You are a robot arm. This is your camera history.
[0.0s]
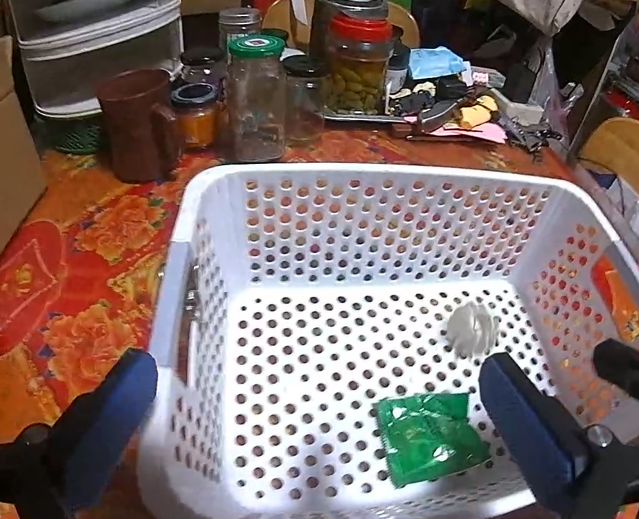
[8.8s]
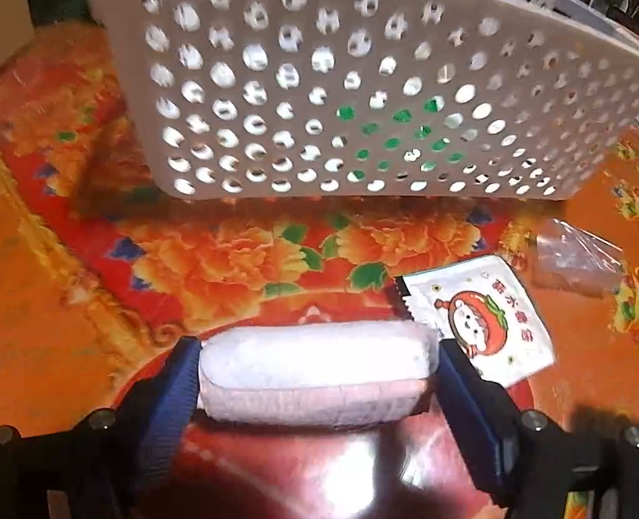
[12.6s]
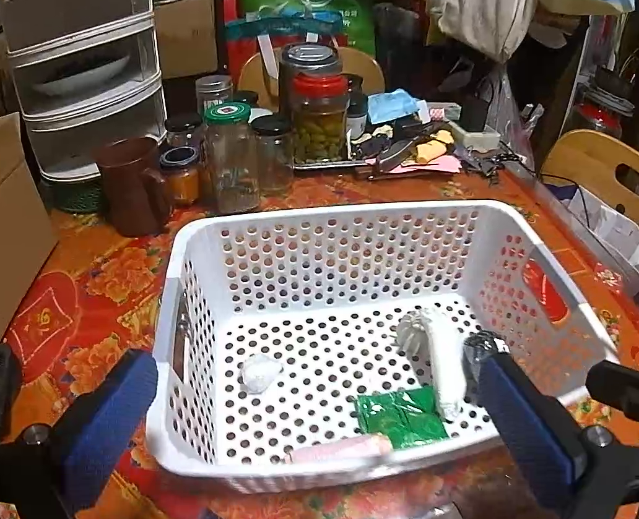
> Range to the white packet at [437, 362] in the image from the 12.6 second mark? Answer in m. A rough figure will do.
around 0.31 metres
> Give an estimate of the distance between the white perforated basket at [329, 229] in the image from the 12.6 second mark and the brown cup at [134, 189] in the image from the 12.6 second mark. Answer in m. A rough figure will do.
around 0.27 metres
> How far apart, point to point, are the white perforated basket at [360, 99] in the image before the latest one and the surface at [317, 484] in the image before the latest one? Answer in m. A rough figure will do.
around 0.14 metres
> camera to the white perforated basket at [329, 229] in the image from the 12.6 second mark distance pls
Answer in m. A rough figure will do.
around 0.33 metres
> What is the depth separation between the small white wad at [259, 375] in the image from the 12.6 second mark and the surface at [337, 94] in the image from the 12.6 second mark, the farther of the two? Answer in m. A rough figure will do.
around 0.23 metres
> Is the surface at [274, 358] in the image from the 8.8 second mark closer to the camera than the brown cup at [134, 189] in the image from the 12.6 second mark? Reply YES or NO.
YES
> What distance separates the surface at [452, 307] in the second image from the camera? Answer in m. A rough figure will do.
around 0.16 metres
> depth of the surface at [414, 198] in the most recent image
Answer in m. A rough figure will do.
around 0.57 metres
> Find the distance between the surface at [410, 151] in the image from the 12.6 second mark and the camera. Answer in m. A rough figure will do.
around 0.60 metres
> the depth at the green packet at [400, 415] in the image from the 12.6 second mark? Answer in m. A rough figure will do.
around 0.29 metres
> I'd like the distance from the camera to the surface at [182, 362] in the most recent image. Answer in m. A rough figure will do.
around 0.24 metres
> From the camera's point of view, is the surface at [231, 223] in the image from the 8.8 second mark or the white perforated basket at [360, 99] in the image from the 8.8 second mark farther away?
the surface at [231, 223] in the image from the 8.8 second mark
